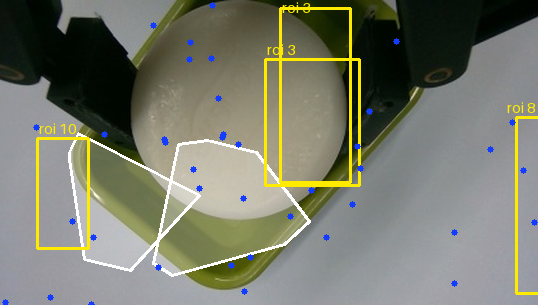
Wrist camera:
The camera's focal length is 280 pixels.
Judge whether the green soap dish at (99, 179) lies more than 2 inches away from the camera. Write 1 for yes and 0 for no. 1
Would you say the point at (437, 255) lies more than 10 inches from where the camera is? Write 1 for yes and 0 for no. 0
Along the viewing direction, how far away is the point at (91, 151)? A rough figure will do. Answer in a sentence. It's about 4 inches away.
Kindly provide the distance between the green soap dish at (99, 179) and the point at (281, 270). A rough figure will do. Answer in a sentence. They're about 4 inches apart.
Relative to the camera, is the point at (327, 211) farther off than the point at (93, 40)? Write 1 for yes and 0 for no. 1
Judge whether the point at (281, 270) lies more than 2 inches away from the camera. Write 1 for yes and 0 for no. 1
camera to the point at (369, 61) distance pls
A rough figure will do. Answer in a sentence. It's 3 inches away.
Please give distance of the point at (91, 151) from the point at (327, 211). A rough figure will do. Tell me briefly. Roughly 5 inches.
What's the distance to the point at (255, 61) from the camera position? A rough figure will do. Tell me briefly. Close to 3 inches.
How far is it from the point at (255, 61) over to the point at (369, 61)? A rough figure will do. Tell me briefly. ~1 inch
